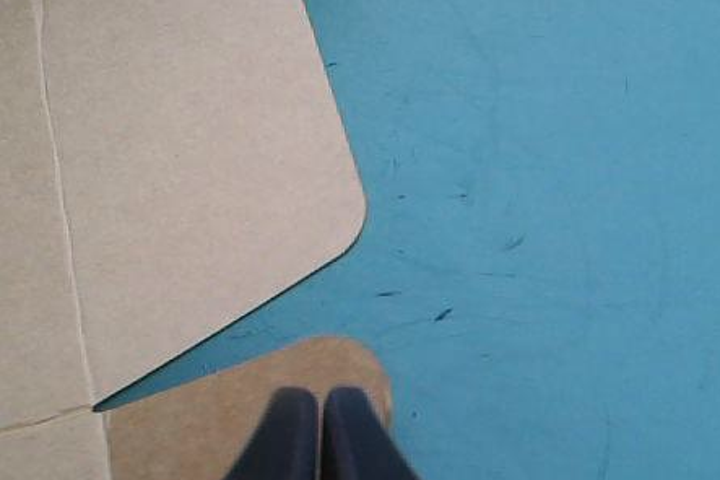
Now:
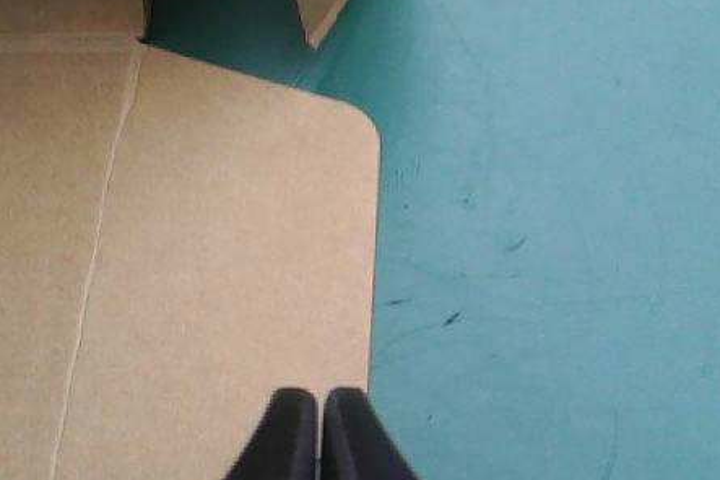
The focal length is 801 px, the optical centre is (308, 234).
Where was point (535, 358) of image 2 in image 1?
[528, 361]
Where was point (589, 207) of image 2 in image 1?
[591, 210]
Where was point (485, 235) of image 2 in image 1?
[482, 231]
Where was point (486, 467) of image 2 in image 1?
[471, 471]
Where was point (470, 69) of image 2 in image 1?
[476, 62]
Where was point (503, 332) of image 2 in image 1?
[495, 332]
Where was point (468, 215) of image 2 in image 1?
[467, 210]
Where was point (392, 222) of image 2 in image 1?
[387, 212]
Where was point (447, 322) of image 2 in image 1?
[438, 319]
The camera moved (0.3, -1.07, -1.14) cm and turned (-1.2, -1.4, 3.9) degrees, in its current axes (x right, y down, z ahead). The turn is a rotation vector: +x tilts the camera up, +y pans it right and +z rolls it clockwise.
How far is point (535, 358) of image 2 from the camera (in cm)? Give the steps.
Match in image 1: (528, 361)
Lens distortion: small
Corrected for the turn = (528, 361) rotated by (1.2, 1.4, -3.9) degrees = (556, 329)
Shift in y = 329 - 358 = -29 px
Pixels from centre = 329 - 234 = 95 px
Depth = (focal length · move down - pixels from centre · move ahead) / shift = (801 · (-1.07) - 95 · (-1.14)) / (-29) = (-857.07 - (-108.3)) / (-29) = -748.77 / (-29) = 25.8 cm
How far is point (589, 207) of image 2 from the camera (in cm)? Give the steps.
Match in image 1: (591, 210)
Lens distortion: small
Corrected for the turn = (591, 210) rotated by (1.2, 1.4, -3.9) degrees = (611, 173)
Shift in y = 173 - 207 = -34 px
Pixels from centre = 173 - 234 = -61 px
Depth = (focal length · move down - pixels from centre · move ahead) / shift = (801 · (-1.07) - (-61) · (-1.14)) / (-34) = (-857.07 - 69.54) / (-34) = -926.61 / (-34) = 27.3 cm
